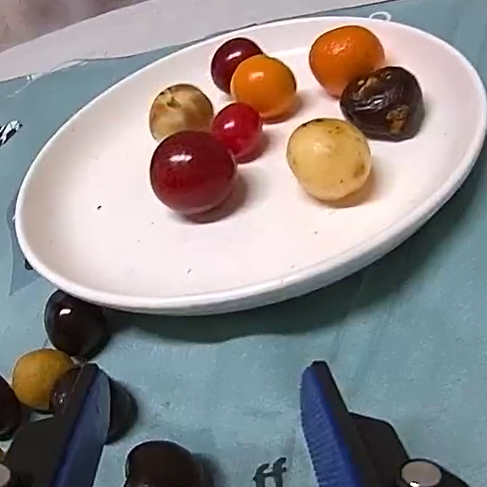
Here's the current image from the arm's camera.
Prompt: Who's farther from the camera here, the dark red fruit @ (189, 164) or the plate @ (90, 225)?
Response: The plate.

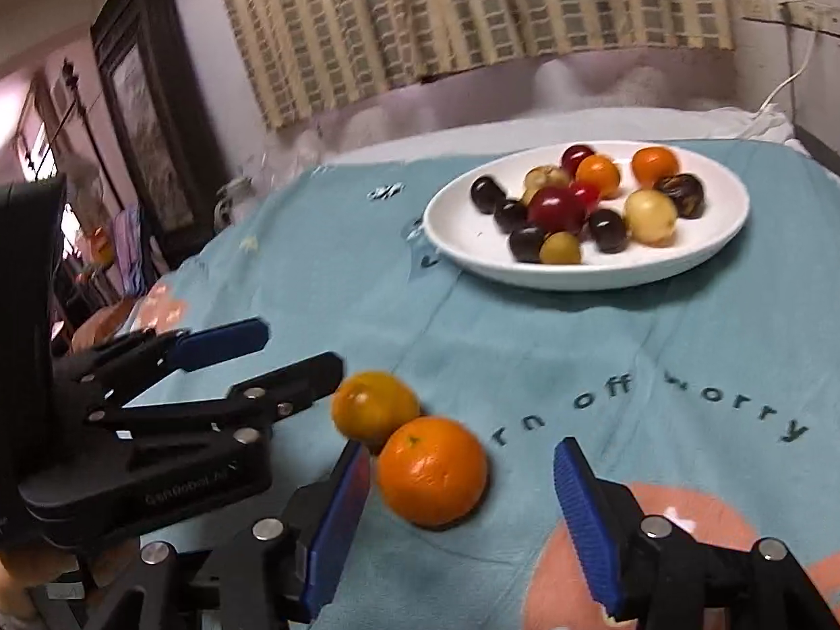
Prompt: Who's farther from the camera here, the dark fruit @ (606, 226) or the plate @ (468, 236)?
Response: The plate.

